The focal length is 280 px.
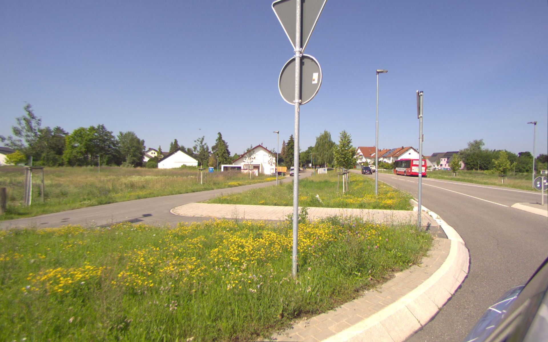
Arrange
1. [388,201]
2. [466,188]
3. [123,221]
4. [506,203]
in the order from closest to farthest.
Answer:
[123,221] < [388,201] < [506,203] < [466,188]

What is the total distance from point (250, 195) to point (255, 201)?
2.62 metres

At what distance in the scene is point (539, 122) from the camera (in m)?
22.1

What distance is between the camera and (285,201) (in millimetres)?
12363

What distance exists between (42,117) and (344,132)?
1710 centimetres

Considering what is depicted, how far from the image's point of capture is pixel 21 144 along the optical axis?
12.0 metres

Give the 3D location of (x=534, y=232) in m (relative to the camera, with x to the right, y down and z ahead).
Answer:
(6.65, 1.58, 7.13)

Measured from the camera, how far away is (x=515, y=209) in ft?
36.4

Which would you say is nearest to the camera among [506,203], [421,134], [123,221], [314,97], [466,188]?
[314,97]

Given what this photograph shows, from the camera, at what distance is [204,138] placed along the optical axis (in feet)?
86.7

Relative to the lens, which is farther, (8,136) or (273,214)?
(8,136)

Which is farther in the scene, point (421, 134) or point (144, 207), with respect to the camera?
point (144, 207)

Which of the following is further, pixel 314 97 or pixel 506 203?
pixel 506 203

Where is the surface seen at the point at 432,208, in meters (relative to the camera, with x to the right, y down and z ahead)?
(6.75, 1.61, 11.76)

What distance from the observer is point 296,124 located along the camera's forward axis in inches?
138

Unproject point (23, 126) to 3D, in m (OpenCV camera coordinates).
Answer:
(-10.95, -1.76, 12.56)

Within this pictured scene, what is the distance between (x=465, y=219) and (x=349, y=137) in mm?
11511

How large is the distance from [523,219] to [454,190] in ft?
41.8

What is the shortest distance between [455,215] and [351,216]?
3634mm

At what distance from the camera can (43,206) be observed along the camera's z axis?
1181cm

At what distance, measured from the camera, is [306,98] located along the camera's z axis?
3520 millimetres

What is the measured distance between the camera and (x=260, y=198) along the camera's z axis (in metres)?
14.7

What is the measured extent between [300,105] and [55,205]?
42.1 ft
